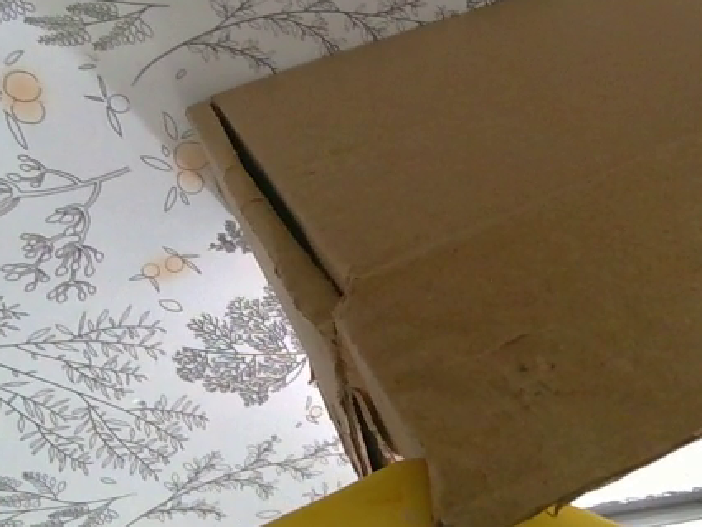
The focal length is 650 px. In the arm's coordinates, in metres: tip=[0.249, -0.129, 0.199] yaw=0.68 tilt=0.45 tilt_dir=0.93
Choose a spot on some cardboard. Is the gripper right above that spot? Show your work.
Cardboard: pixel (570, 218)
Spot straight below the gripper: (235, 204)
Gap right in the picture ≈ 0.041 m
Gap up in the picture ≈ 0.029 m (measured in the arm's xy plane; from this camera angle, the point appears below the landing spot)
Picture right, in the arm's axes = (cos(yaw), sin(yaw)) = (cos(0.68), sin(0.68)) = (0.778, 0.629)
Picture up, in the arm's axes = (-sin(yaw), cos(yaw)) = (-0.629, 0.778)
Move = gap right × picture right + gap up × picture up = 0.041 × (0.778, 0.629) + 0.029 × (-0.629, 0.778) = (0.014, 0.048) m
Target = tip + move = (0.249, -0.129) + (0.014, 0.048) = (0.263, -0.081) m
Length of the move = √(0.014² + 0.048²) = 0.050 m
Lined up (within 0.02 m)? 0.050 ≥ 0.02, so no
